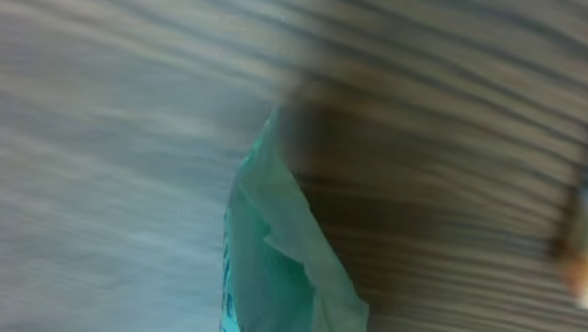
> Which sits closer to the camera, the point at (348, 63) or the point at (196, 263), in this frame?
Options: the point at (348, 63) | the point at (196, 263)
the point at (348, 63)
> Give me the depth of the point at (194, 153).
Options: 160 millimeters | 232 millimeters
160 millimeters
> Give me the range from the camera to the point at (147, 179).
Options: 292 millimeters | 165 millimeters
165 millimeters
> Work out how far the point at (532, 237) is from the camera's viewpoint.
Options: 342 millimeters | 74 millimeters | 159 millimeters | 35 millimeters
159 millimeters
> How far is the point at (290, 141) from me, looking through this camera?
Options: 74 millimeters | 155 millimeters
155 millimeters
